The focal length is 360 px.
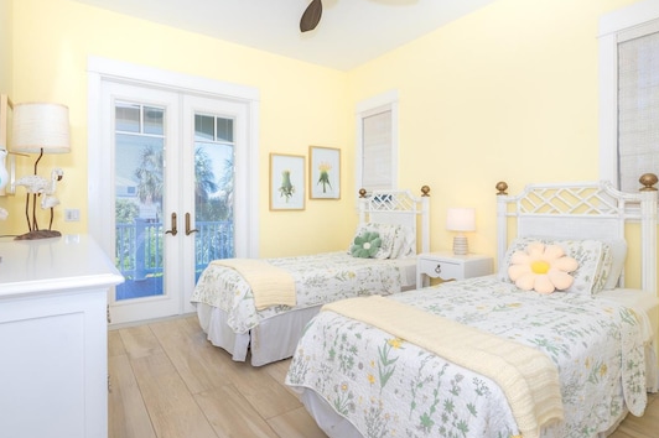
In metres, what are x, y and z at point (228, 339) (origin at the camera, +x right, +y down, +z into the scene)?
(-0.77, 0.91, 2.73)

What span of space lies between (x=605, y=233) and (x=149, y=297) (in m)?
3.86

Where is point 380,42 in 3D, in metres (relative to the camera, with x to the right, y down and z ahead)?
(0.56, -1.93, 3.85)

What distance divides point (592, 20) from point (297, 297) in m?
2.91

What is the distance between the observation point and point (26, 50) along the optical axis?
2.80 metres

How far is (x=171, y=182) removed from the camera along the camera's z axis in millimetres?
3585

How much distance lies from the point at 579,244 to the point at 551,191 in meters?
0.56

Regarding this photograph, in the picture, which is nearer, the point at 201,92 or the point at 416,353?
the point at 416,353

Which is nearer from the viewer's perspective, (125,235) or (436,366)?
(436,366)

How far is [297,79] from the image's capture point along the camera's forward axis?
14.2 feet

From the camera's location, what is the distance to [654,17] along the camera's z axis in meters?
2.28

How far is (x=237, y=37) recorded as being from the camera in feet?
12.1

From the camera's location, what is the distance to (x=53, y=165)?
2947mm

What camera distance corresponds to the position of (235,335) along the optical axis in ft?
8.59

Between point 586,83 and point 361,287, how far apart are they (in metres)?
2.25

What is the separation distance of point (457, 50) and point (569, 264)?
2.22 meters

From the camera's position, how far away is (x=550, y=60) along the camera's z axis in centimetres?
278

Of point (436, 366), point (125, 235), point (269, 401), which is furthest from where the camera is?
point (125, 235)

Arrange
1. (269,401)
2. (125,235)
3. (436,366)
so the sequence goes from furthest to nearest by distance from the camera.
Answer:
1. (125,235)
2. (269,401)
3. (436,366)

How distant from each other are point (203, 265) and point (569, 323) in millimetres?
3263

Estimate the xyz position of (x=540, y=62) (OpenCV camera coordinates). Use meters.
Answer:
(1.66, -1.24, 2.83)

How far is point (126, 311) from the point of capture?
3.42m

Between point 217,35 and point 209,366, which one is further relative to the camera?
point 217,35
